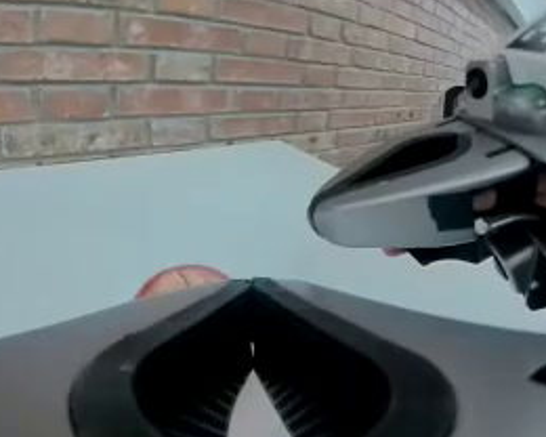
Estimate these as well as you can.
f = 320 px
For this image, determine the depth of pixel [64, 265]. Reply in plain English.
I'd say 28.7 cm.
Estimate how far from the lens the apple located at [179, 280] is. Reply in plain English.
Roughly 19.5 cm from the viewpoint.
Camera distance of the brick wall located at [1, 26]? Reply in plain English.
Maybe 29.2 cm.
